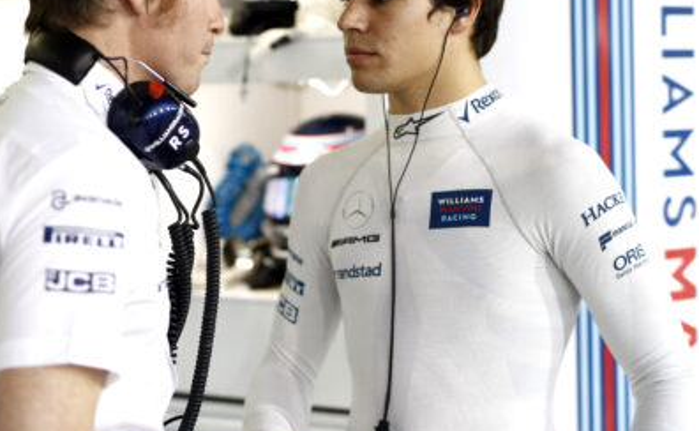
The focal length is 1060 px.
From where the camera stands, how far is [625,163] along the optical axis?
203 cm

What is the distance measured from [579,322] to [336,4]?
1.02m

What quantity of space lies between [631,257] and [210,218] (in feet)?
2.05

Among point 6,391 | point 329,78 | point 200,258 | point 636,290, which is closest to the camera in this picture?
point 6,391

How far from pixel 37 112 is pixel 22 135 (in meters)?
0.04

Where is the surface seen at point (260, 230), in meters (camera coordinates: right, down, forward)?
(-0.25, 0.04, 2.98)

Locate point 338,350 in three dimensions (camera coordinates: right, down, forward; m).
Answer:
(-0.03, 0.31, 2.45)

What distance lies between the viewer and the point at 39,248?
3.31 feet

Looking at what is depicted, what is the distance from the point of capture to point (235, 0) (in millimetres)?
3007

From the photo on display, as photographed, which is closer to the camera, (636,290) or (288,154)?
(636,290)

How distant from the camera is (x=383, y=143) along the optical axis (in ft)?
5.98

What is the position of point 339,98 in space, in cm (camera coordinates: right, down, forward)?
(-3, -38, 342)

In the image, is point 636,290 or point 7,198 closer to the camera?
point 7,198

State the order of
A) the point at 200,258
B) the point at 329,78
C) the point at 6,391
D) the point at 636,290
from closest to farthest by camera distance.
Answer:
the point at 6,391 < the point at 636,290 < the point at 329,78 < the point at 200,258

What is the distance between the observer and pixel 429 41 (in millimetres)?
1721

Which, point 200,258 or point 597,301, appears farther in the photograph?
point 200,258

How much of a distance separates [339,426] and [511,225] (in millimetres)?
967

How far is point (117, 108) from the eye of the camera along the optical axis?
119cm

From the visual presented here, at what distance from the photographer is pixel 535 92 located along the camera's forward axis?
204 centimetres

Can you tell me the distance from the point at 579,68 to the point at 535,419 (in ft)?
2.41

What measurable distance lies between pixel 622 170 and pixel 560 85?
20 cm

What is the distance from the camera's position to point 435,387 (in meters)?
1.64

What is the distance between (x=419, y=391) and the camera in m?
1.65
